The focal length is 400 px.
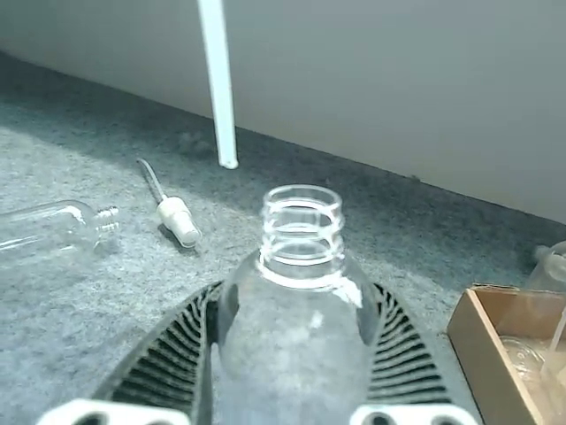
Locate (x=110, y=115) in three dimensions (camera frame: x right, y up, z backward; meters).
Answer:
(-0.223, 0.119, -0.488)

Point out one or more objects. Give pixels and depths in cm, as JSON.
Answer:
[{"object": "dip tube", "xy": [217, 84], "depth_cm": 7.3}]

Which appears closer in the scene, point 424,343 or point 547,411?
point 424,343

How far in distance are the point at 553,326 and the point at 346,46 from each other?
1.049 feet

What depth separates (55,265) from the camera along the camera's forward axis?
28.1 cm

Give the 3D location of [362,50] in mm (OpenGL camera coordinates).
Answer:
(72, 171, -421)

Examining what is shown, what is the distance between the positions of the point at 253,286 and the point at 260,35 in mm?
410

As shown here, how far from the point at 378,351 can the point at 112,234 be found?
10.69 inches

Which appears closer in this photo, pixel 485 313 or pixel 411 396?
pixel 411 396

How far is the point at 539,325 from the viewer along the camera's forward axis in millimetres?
277

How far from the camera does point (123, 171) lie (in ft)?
1.282

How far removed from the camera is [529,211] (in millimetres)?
443

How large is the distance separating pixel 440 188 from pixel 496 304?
0.210 m

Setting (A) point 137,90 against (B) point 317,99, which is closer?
(B) point 317,99

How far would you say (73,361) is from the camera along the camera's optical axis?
225 millimetres

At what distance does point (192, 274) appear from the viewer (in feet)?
0.958

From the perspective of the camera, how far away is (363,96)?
44.5 centimetres

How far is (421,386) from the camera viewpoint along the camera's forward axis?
0.277 ft
